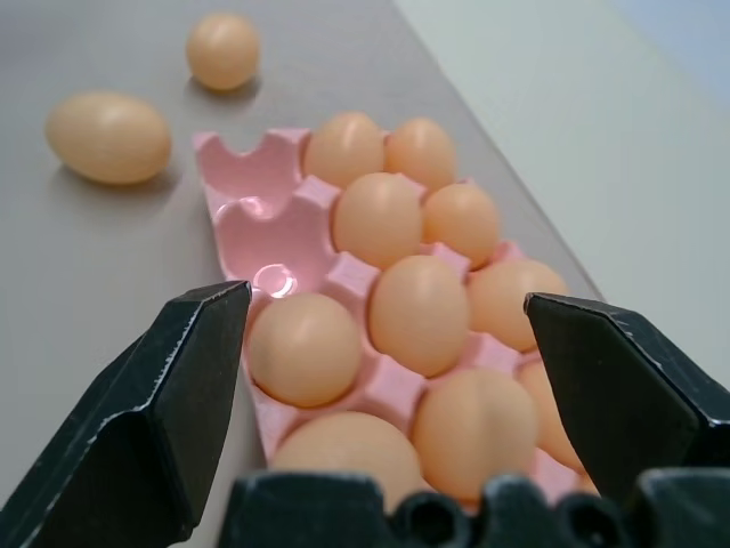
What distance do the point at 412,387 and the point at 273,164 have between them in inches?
5.02

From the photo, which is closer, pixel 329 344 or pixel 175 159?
pixel 329 344

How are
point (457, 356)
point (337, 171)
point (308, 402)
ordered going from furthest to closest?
1. point (337, 171)
2. point (457, 356)
3. point (308, 402)

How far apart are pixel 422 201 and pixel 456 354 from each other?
8.2 cm

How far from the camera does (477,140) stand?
32.8cm

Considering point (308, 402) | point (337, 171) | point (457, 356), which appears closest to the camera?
point (308, 402)

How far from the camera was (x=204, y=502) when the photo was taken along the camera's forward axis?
0.07 meters

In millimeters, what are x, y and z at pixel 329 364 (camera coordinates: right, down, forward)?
(-10, 29, 143)

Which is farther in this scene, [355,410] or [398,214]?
[398,214]

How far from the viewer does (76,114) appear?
0.18 metres

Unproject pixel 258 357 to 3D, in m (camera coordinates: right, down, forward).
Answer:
(-0.032, 0.027, 0.141)

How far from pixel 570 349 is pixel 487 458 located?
0.234 feet

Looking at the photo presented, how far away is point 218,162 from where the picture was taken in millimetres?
211

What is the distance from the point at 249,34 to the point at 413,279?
0.19m

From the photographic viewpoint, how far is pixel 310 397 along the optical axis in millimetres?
141

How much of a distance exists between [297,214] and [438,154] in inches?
3.37

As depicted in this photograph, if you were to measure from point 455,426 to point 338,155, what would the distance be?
0.13 meters

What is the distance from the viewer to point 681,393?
59 millimetres

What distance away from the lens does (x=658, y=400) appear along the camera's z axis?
6.2cm

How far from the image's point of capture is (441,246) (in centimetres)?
19.8

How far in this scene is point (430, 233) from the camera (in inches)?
8.01

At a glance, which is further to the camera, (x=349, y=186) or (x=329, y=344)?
(x=349, y=186)

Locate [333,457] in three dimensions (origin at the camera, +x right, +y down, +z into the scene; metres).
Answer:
(-0.007, 0.051, 0.125)
